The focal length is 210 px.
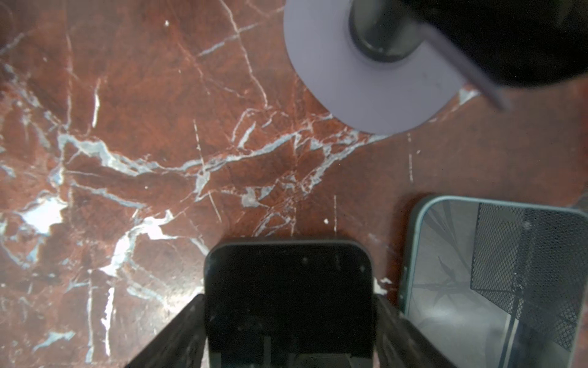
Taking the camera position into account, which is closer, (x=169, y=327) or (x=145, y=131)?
(x=169, y=327)

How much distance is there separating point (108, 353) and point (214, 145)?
4.26 inches

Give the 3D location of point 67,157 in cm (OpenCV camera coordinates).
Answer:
(-10.1, -1.2, 9.5)

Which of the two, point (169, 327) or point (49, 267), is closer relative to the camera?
point (169, 327)

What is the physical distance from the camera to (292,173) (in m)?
0.094

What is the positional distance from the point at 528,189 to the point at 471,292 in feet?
0.167

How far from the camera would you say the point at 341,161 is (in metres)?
0.093

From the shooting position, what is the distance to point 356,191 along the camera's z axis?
9.4cm

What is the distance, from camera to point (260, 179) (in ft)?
0.309

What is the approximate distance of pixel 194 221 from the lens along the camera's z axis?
0.314 feet

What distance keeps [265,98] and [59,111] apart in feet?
0.308

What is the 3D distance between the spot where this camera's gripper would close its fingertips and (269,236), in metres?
0.030

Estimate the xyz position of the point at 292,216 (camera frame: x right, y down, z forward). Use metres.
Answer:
(0.003, 0.013, 0.095)

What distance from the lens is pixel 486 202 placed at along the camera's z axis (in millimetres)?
83

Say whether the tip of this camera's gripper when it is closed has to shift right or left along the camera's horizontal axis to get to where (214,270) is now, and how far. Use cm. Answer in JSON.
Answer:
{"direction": "left", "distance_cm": 3.1}

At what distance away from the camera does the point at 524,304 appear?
8.6 centimetres

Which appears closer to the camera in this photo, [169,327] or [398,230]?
[169,327]

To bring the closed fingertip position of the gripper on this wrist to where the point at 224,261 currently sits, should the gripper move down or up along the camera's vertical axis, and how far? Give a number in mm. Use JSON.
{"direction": "up", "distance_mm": 21}

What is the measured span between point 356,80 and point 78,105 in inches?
4.93

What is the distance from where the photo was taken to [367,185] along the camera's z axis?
0.093 meters

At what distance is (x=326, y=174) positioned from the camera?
93 millimetres

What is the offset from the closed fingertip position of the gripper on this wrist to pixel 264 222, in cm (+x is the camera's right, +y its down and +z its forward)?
(-1.1, -3.5, 0.0)

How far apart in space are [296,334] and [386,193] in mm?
69

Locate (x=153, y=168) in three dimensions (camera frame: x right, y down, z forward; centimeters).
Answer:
(-6.1, -0.7, 9.5)

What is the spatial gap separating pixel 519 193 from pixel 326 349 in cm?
10.7
